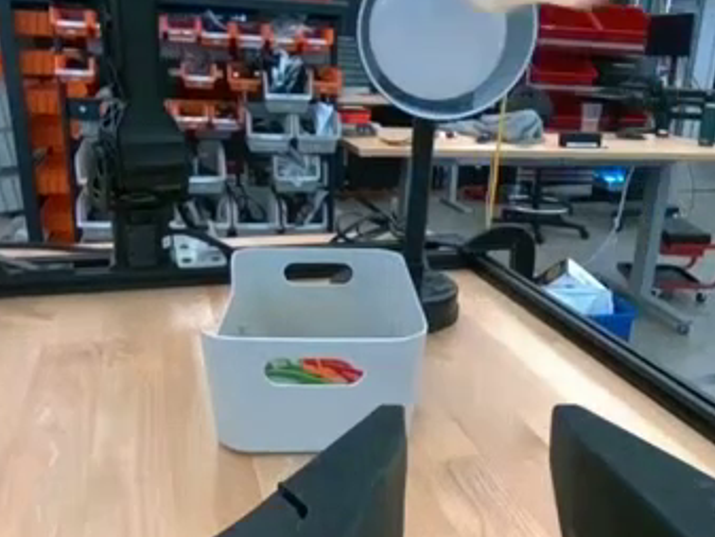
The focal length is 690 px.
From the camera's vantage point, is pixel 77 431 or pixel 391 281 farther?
pixel 391 281

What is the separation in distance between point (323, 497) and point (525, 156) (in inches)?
99.28

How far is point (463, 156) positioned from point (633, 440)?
246.0 cm

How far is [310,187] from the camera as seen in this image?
2.383m

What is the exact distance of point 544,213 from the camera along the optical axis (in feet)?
13.293

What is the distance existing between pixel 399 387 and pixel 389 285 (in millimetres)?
172

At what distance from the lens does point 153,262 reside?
72.8 cm

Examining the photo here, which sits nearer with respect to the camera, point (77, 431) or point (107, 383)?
point (77, 431)

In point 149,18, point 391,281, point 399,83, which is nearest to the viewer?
point 399,83

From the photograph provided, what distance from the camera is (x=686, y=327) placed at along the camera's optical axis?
2.836m

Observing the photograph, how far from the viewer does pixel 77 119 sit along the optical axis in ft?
8.266

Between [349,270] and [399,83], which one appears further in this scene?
[349,270]

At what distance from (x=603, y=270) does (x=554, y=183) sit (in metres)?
1.198

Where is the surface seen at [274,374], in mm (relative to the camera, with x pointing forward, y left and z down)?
(402, 48, 62)

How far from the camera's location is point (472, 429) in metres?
0.459

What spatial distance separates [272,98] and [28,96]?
0.942 m

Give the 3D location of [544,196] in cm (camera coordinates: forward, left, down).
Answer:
(438.2, -120.6, -46.1)

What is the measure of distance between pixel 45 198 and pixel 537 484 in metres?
2.658

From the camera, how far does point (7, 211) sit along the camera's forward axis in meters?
2.756

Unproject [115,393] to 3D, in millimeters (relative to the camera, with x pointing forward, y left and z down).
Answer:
(503, 173, 91)

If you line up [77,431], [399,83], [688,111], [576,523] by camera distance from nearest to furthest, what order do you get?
[576,523] → [77,431] → [399,83] → [688,111]

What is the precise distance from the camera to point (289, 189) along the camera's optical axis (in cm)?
238.6

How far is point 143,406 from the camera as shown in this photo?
483mm
